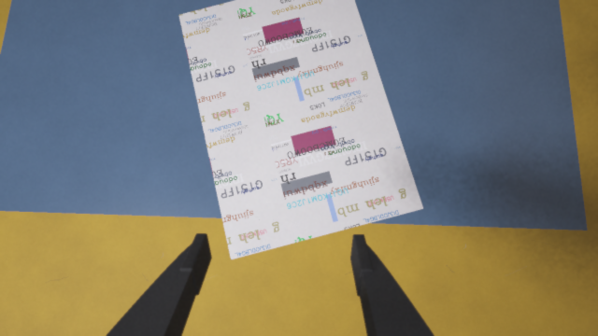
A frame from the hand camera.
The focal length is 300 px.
- Depth estimate for the spot at pixel column 392, row 197, please. In meters, please. A rough figure will do.
- 0.32 m
- For this image, determine the depth of the spot at pixel column 475, row 173. In meters, please. A rough figure will do.
- 0.32 m
- What's the distance from my viewpoint to the spot at pixel column 115, row 91? In meters, please. A rough figure will do.
- 0.35 m
- Camera distance of the spot at pixel column 314, row 40? In meters, please. A rough figure will do.
- 0.35 m
- How far is the spot at pixel column 396, row 129 located from the spot at pixel column 246, row 197? In meters, please. A rough figure will do.
- 0.18 m
- Can you estimate how far the spot at pixel column 115, row 91 is from the spot at pixel column 475, row 173? In meters, please. A rough figure will do.
- 0.42 m
